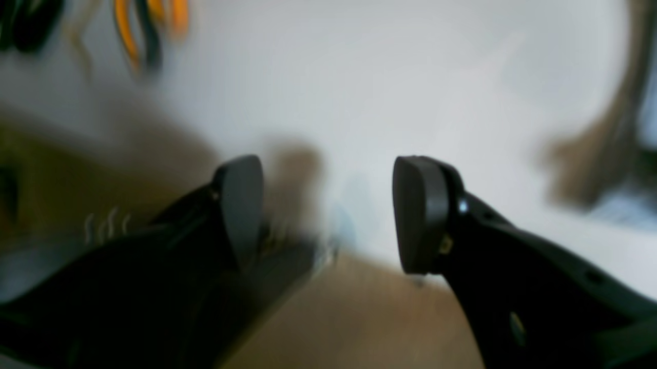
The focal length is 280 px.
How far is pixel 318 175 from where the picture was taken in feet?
0.66

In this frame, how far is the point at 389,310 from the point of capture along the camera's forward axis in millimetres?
191

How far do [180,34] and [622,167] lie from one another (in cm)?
31.4

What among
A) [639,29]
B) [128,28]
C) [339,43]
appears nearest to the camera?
[639,29]

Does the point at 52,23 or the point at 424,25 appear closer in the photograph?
the point at 424,25

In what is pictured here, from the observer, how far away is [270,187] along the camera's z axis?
0.22 metres

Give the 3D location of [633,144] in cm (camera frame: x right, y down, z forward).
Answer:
(14.6, -2.1, 13.3)

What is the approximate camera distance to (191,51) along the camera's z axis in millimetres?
233

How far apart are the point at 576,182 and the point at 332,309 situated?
0.17 m

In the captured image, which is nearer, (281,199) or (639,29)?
(639,29)

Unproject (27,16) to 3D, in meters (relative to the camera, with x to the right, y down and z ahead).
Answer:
(-0.307, -0.172, 0.270)

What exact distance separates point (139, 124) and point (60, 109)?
12.7cm

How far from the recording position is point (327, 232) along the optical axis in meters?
0.20

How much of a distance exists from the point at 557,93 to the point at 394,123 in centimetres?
8.4

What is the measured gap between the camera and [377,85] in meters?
0.18

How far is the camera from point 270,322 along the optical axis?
9.14 inches

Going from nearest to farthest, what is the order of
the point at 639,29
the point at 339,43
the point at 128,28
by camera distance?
1. the point at 639,29
2. the point at 339,43
3. the point at 128,28

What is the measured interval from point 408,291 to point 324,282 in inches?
2.40

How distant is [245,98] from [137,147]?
137 mm

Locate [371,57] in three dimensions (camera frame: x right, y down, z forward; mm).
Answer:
(24, -82, 176)

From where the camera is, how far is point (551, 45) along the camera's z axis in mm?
140

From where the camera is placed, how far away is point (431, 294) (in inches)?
7.03

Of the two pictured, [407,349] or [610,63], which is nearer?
[610,63]
